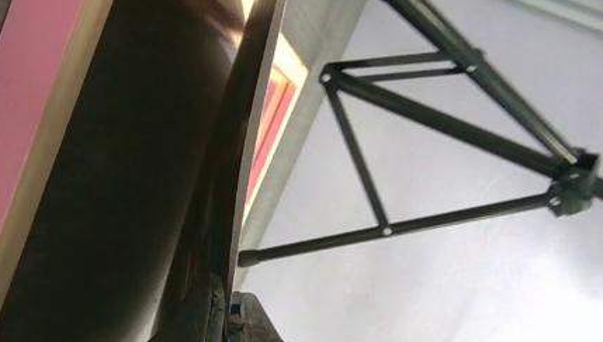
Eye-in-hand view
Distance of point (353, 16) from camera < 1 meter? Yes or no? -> yes
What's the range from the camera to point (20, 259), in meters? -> approximately 0.178 meters
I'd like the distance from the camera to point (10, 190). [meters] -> approximately 0.161 meters
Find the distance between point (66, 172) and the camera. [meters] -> approximately 0.199 meters
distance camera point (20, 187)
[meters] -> approximately 0.162 meters
